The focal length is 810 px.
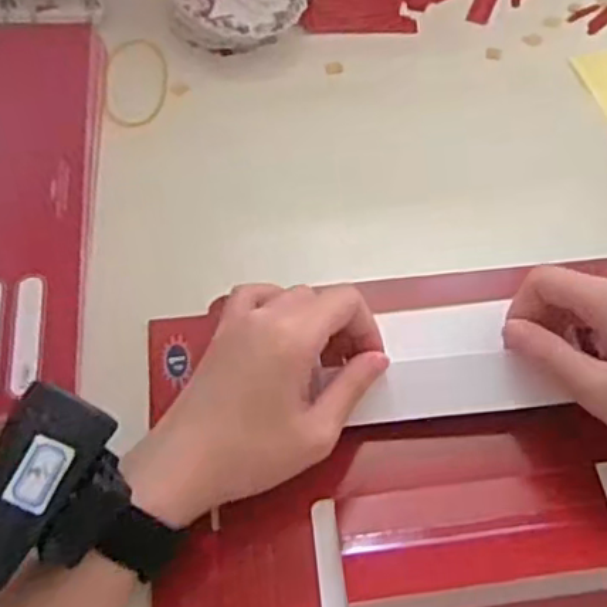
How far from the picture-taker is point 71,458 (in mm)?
292

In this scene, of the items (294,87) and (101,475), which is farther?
(294,87)

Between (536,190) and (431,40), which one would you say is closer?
(536,190)

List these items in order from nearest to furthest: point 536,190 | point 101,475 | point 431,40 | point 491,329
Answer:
point 101,475, point 491,329, point 536,190, point 431,40

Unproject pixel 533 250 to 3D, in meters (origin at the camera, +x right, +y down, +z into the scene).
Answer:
(0.133, -0.031, 0.458)

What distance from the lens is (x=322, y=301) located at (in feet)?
1.14

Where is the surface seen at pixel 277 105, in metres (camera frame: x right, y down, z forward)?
(-0.015, -0.121, 0.509)

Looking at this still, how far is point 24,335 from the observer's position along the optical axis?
0.40 meters

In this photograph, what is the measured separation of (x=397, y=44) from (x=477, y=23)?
5.9 cm

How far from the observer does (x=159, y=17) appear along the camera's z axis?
548 millimetres

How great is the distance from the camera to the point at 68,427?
0.29m

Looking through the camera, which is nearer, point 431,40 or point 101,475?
point 101,475

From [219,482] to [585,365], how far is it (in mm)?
163

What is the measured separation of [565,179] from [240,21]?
0.716ft

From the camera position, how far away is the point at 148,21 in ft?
1.79

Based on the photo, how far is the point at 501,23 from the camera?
0.54 metres

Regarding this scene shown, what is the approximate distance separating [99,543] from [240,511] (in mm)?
79

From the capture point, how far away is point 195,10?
51.3cm

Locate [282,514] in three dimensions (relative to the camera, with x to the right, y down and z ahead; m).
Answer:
(-0.009, 0.096, 0.365)

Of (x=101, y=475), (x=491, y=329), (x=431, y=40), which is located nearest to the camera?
(x=101, y=475)

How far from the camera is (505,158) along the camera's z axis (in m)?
0.49

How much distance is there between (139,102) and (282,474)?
27.3 centimetres
